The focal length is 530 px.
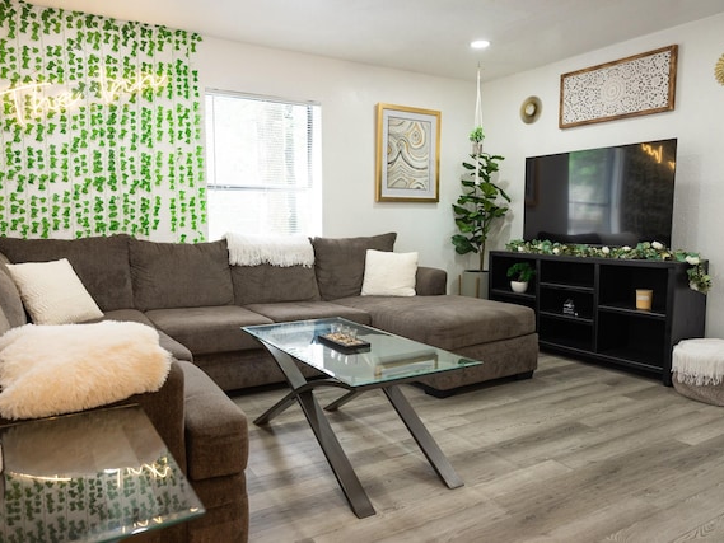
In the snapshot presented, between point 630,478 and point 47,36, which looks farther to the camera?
point 47,36

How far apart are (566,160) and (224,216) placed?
276 centimetres

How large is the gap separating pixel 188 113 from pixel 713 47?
3.69m

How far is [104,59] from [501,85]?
11.5 feet

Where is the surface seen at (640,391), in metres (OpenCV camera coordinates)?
(1.78, 0.76, 3.41)

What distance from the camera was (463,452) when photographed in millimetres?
2470

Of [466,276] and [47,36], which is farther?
[466,276]

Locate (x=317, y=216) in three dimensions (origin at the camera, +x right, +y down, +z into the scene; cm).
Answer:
(-39, -48, 459)

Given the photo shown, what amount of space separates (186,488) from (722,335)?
3885 mm

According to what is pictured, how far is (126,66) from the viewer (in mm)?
3675

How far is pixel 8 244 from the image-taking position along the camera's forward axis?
313 cm

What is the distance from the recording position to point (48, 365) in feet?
4.34

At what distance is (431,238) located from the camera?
522cm

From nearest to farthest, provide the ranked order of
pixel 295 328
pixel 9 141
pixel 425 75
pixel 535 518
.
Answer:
1. pixel 535 518
2. pixel 295 328
3. pixel 9 141
4. pixel 425 75

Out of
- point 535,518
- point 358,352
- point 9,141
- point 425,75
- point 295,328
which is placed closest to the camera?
point 535,518

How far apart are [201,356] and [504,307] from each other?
2032 mm

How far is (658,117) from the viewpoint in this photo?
3977mm

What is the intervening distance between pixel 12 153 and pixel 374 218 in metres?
2.82

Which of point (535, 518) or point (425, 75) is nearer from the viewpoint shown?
point (535, 518)

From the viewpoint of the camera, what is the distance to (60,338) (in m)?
1.45

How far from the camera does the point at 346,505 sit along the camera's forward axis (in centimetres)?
199

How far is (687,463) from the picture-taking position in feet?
7.78

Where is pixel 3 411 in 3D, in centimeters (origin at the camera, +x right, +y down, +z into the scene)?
(-87, 34, 126)
